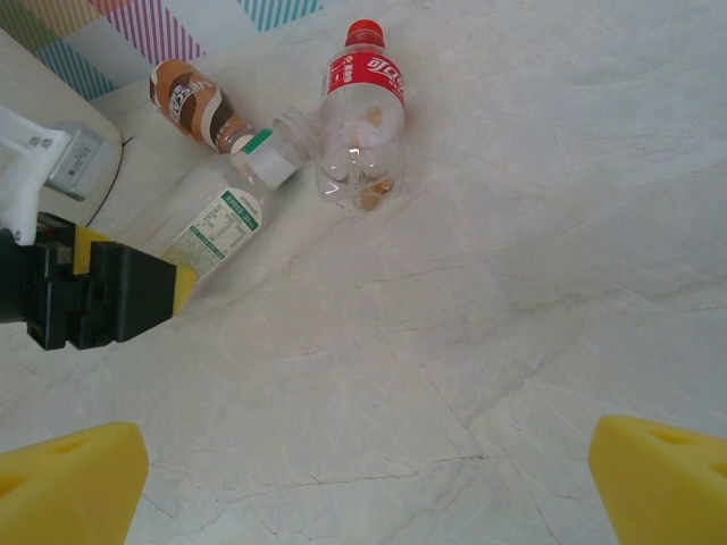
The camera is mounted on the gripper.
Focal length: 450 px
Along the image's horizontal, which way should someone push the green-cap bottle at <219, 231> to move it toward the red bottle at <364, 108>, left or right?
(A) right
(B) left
A
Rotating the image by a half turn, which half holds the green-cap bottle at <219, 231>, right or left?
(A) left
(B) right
B
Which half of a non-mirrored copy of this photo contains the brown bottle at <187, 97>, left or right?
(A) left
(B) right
A
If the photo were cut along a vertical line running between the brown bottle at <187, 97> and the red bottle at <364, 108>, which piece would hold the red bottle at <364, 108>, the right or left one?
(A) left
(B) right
B
